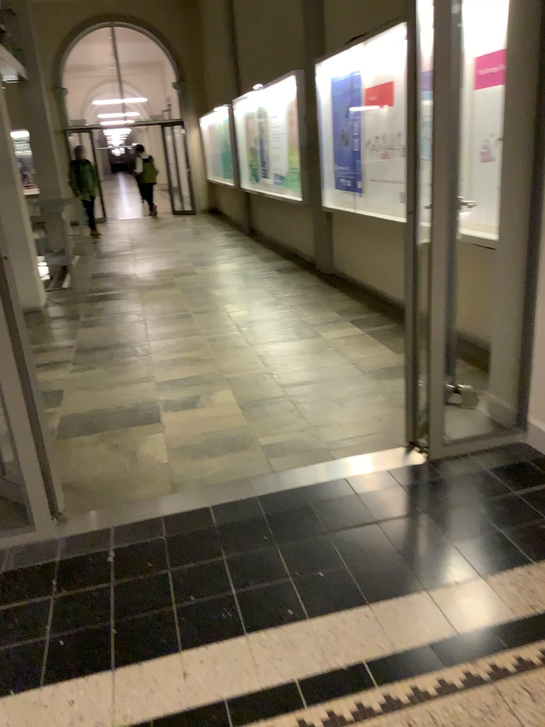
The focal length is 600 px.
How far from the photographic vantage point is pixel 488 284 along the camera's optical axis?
3.04 m

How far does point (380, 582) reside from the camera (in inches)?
79.6

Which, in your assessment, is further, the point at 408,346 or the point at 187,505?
the point at 408,346

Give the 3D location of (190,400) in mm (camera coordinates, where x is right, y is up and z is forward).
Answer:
(-489, -271, 3639)

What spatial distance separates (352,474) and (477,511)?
56 cm

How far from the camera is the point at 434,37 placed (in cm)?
345

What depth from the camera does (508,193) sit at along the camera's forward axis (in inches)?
106

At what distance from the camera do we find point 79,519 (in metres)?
2.51

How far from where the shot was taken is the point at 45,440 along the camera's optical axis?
119 inches

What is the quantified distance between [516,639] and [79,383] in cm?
310

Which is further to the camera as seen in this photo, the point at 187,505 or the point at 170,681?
the point at 187,505

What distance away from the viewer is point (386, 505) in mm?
2436

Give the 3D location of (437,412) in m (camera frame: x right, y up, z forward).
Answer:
(0.76, -0.26, 2.78)

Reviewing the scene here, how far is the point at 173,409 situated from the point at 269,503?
1205 millimetres

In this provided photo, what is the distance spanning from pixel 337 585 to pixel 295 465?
2.70 feet

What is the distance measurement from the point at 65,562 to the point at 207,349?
2.45 meters

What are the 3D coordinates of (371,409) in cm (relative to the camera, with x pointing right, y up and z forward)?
(55, -29, 333)

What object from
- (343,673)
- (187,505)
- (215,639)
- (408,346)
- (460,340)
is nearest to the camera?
(343,673)

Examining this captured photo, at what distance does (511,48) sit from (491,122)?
4.32 feet

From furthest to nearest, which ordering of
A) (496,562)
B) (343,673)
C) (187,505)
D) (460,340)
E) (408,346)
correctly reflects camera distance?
(460,340) > (408,346) > (187,505) > (496,562) > (343,673)

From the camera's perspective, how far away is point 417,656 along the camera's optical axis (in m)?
1.73

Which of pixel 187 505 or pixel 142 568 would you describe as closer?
pixel 142 568

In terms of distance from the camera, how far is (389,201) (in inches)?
190
